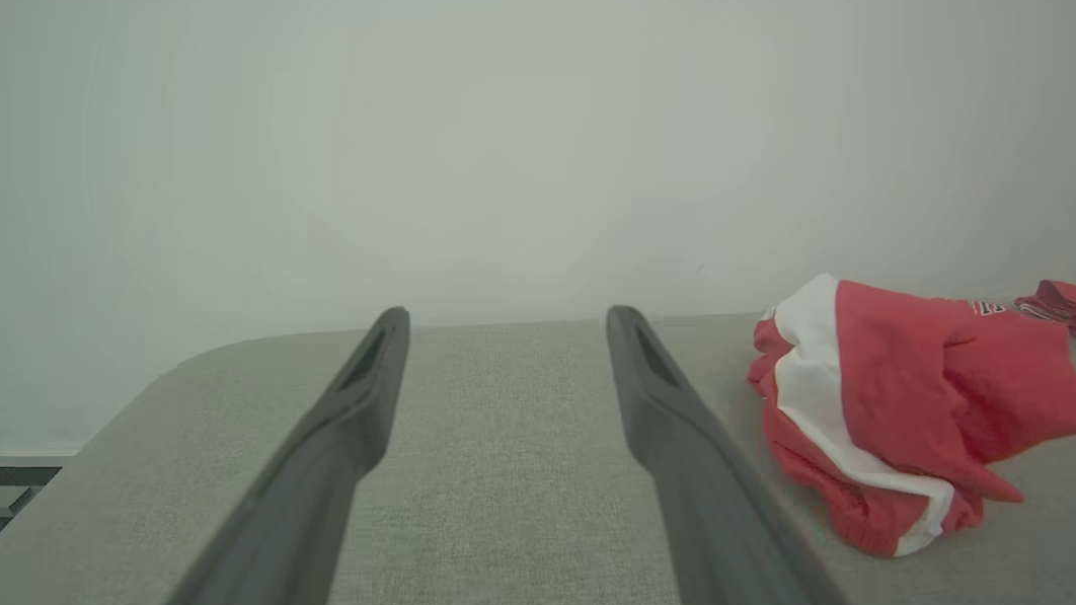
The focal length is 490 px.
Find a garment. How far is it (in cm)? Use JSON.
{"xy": [918, 386], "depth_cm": 22.8}
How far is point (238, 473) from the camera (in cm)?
30.9
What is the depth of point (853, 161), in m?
0.580
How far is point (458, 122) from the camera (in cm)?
55.2
